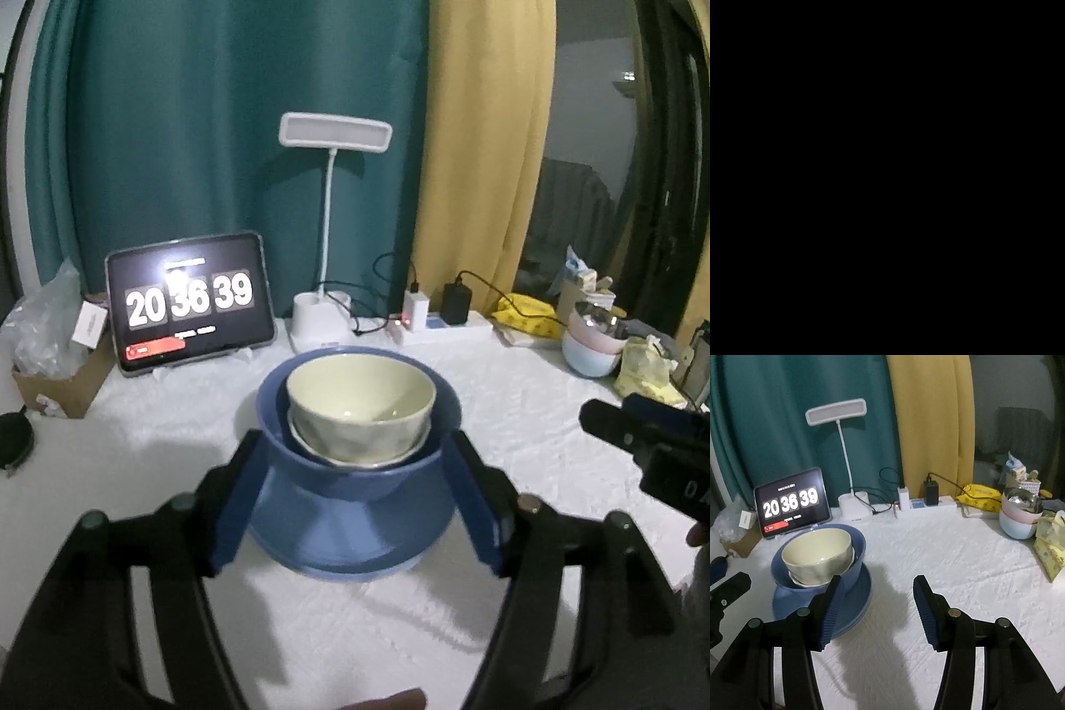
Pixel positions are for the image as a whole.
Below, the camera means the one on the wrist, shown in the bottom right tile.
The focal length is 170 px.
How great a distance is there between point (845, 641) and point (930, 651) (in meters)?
0.132

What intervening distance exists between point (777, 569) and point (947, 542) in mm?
361

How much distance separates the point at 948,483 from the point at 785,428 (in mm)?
568

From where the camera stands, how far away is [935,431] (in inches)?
15.79

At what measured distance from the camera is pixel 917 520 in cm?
48.7

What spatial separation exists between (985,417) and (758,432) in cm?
93.9

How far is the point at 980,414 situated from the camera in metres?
0.578

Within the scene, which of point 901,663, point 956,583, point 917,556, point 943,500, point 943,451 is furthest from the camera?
point 943,500

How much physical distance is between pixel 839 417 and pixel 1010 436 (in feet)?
2.694

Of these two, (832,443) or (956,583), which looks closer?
(956,583)

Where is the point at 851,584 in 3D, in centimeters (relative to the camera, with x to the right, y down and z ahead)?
(-5.4, 7.9, 25.1)

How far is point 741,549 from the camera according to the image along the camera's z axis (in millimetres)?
406

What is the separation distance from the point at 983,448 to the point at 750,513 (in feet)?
3.182

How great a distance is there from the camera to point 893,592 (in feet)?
1.010

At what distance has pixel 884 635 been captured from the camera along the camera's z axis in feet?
0.783

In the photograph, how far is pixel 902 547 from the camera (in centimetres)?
40.4

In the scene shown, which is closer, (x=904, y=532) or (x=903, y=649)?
(x=903, y=649)

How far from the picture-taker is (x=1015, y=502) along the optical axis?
350 mm

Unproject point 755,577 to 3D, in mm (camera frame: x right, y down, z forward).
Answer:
(-355, 121, 360)

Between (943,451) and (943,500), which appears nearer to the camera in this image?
(943,451)

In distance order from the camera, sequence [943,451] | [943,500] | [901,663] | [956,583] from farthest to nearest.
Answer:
[943,500]
[943,451]
[956,583]
[901,663]

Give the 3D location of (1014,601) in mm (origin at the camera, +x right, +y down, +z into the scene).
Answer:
(231, 122, 234)

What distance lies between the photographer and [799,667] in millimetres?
42
